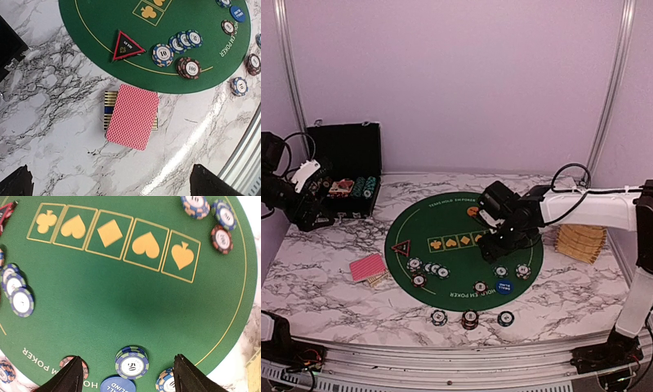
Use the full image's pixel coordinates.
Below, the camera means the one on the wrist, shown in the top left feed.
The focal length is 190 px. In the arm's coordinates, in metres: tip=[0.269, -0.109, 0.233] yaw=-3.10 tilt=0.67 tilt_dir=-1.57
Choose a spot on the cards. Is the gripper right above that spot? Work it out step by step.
Cards: at (132, 116)
Spot straight below the gripper: (107, 143)
Offset right in the image ≈ 0.040 m
Offset up in the image ≈ 0.045 m
Image right, in the arm's axes = (cos(yaw), sin(yaw)) = (cos(-3.10), sin(-3.10)) = (-0.999, -0.042)
Image up, in the arm's axes = (-sin(yaw), cos(yaw)) = (0.042, -0.999)
Move = offset right × image right + offset up × image up = 0.040 × (-0.999, -0.042) + 0.045 × (0.042, -0.999) = (-0.038, -0.047) m
Target = tip + move = (0.269, -0.109) + (-0.038, -0.047) = (0.231, -0.156) m
Length of the move = √((-0.038)² + (-0.047)²) = 0.060 m
Lined up (within 0.02 m)? 0.060 ≥ 0.02, so no
